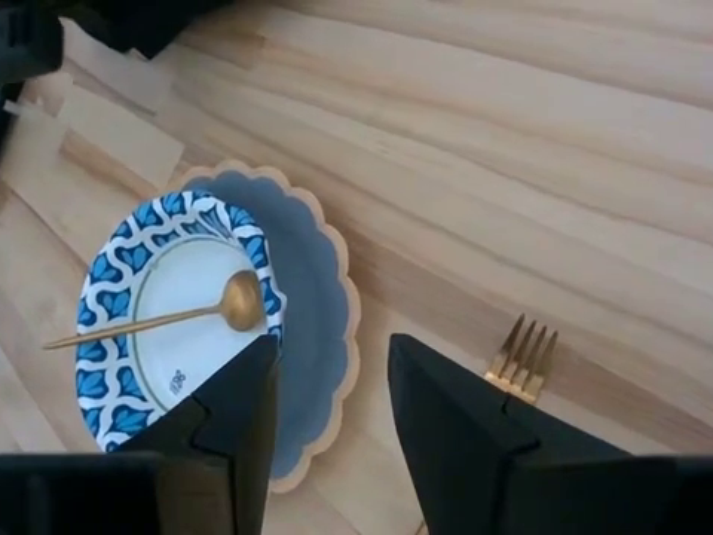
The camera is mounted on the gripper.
- how far do I still have to push forward to be even with the blue-grey plate at x=320, y=351
[A] 23.1 in [B] 5.8 in [C] 11.6 in [D] 46.2 in
- [B]
